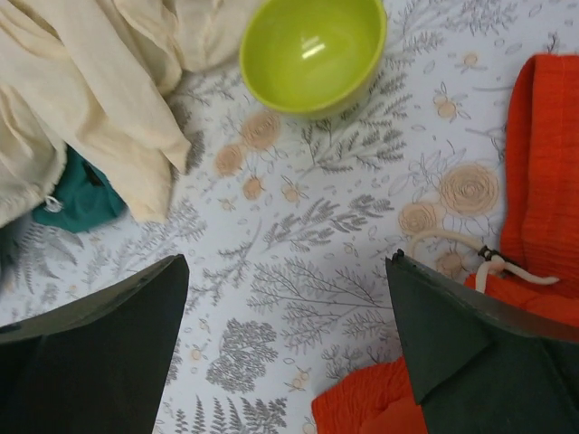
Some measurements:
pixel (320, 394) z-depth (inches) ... 10
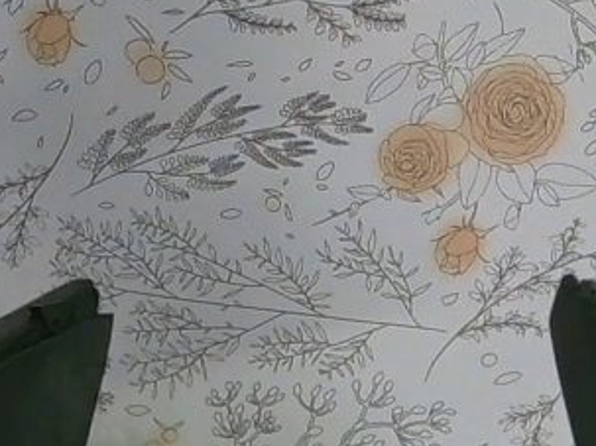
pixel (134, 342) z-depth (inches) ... 12
